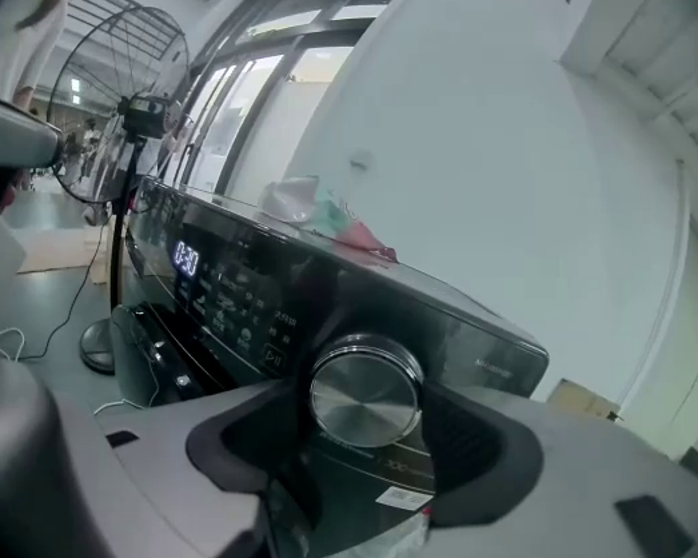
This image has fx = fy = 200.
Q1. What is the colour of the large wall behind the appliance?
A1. The large wall behind the appliance is white.

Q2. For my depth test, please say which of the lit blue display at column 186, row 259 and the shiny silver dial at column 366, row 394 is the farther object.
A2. the lit blue display

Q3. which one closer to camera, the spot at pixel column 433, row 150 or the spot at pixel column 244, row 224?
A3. the spot at pixel column 244, row 224

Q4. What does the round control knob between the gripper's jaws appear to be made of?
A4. Shiny metal or metal-finished plastic

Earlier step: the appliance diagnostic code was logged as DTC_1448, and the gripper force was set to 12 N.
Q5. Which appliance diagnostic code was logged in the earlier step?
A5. The appliance diagnostic code logged in the earlier step was DTC_1448.

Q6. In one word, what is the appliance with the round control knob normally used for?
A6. Laundry

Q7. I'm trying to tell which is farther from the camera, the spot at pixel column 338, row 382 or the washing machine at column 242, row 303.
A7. the washing machine at column 242, row 303

